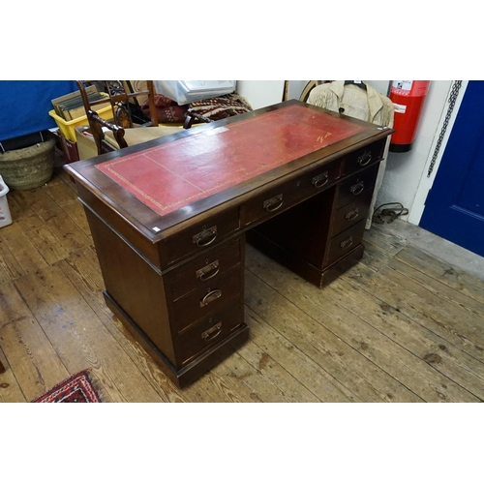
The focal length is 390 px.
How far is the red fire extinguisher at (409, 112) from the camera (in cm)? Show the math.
Opposite edges: (411, 80), (393, 152)
True span ≈ 40.7 cm
Apparent span = √((411 - 393)² + (152 - 80)²) = 74 px
Distance = focal length · true span / apparent span = 390 · 40.7 / 74 = 214.5 cm
